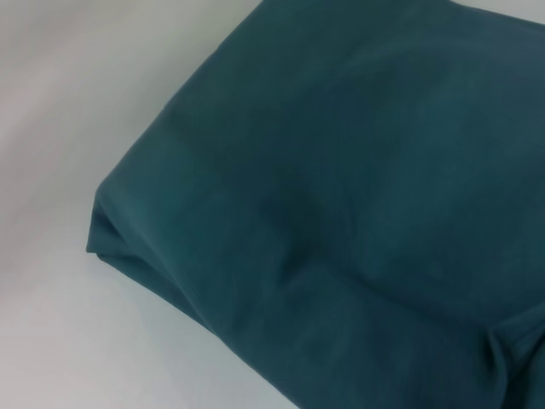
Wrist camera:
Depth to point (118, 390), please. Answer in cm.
about 27.6 centimeters
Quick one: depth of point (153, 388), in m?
about 0.271 meters
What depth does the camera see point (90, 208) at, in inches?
about 13.6 inches
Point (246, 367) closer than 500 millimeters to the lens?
yep
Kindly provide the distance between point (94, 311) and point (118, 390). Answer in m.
about 0.052 meters
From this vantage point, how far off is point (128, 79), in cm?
about 39.0 centimeters
